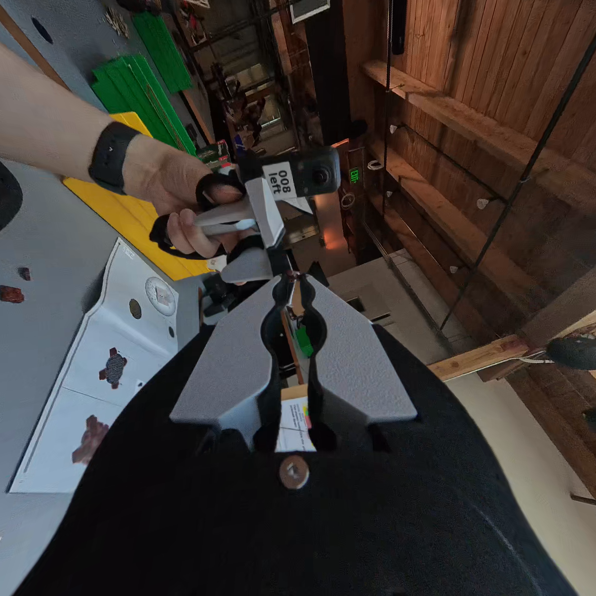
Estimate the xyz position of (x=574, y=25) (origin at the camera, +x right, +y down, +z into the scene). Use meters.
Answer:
(1.954, -1.926, 1.768)

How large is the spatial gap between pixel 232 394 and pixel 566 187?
9.837 feet

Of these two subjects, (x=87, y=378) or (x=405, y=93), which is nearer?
(x=87, y=378)

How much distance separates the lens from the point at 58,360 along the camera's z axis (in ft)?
0.938

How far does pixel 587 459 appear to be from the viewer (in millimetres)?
2902

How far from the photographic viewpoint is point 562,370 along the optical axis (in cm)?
290.8

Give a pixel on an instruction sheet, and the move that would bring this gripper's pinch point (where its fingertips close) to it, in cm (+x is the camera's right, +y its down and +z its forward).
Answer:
(97, 354), offset (-26.6, 8.9, 18.0)

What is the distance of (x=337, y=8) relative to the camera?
3.620 meters

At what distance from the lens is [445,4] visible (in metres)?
2.637

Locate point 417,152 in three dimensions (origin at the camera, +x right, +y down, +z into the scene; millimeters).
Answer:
(1933, -2360, 4050)

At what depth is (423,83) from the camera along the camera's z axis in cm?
335.2

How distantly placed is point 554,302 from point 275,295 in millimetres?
2897

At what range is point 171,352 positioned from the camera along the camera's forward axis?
1.519ft

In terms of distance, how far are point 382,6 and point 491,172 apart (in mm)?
2998

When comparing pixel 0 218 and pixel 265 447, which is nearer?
pixel 0 218

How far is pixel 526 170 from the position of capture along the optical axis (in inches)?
79.41

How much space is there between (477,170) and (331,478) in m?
4.045

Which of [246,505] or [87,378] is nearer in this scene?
[246,505]
